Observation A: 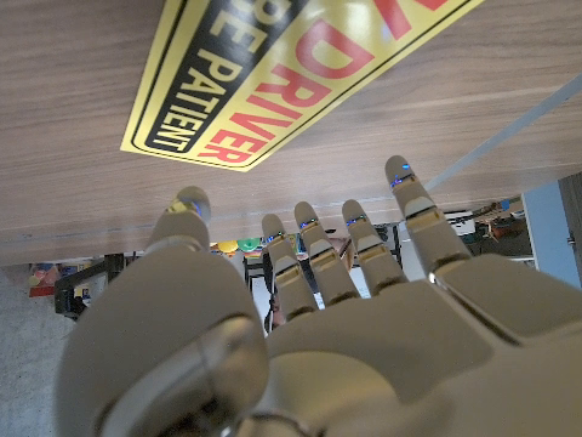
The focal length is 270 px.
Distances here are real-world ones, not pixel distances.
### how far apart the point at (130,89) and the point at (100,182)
5.8 inches

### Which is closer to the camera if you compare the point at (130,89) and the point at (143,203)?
That's the point at (130,89).

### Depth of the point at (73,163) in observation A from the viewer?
It's 8.1 inches away.

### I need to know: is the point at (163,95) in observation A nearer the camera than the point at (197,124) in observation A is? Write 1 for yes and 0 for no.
1

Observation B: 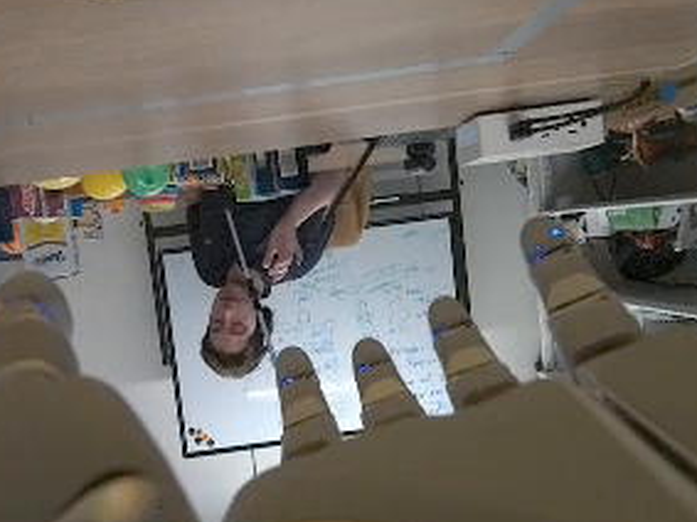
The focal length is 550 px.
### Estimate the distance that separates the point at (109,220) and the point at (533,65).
My estimate is 88.2 inches.

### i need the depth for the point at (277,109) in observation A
The point at (277,109) in observation A sits about 6.6 inches away.

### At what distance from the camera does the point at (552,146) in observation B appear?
The point at (552,146) in observation B sits about 25.8 inches away.

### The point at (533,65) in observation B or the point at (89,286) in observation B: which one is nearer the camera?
The point at (533,65) in observation B, I think.

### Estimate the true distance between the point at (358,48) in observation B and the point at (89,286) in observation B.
They're about 91.7 inches apart.

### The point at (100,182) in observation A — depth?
The point at (100,182) in observation A sits about 9.8 inches away.

